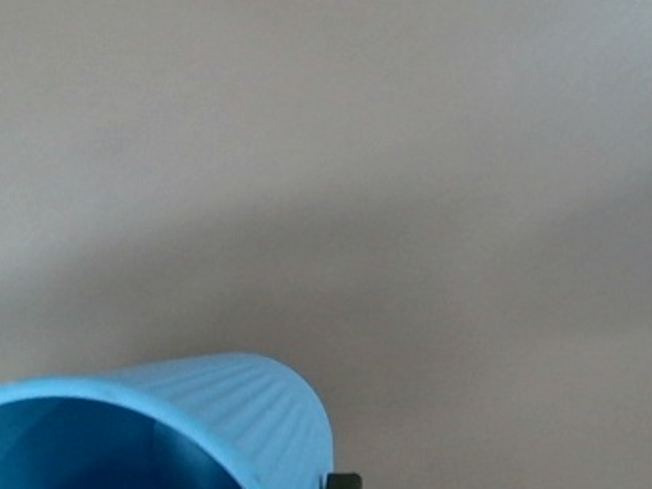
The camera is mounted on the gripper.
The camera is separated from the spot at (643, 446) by 37.4 cm.
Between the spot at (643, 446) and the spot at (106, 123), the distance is 33.7 cm.
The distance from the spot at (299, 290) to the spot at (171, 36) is 15.1 cm.
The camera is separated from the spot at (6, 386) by 13.5 cm.
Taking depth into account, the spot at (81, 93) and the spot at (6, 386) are 30.0 cm apart.
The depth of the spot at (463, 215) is 37.4 cm.
